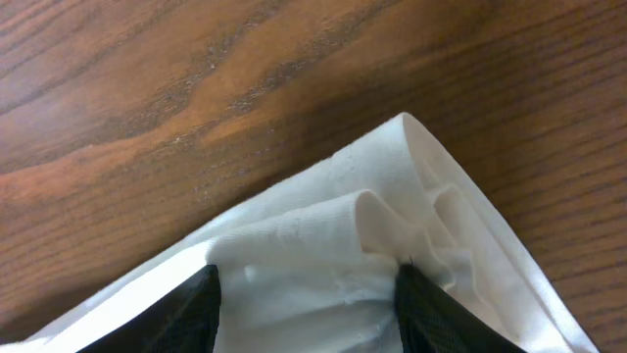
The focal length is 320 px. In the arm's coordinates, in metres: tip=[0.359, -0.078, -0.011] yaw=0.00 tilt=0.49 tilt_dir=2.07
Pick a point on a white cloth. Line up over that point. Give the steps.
White cloth: pixel (386, 206)
Spot straight below the gripper: (310, 290)
Offset right in the picture ~ 0.022 m
Offset up in the picture ~ 0.026 m
Picture right, in the arm's axes = (cos(yaw), sin(yaw)) = (cos(0.00), sin(0.00)) = (1.000, 0.000)
Picture up, in the arm's axes = (-sin(yaw), cos(yaw)) = (0.000, 1.000)
Move = offset right * picture right + offset up * picture up = 0.022 * (1.000, 0.000) + 0.026 * (0.000, 1.000) = (0.022, 0.026) m
Goal = tip + move = (0.359, -0.078) + (0.022, 0.026) = (0.381, -0.052) m
Length of the move = sqrt(0.022**2 + 0.026**2) = 0.034 m
Lined up before the move (within 0.02 m)? 0.034 >= 0.02, so no
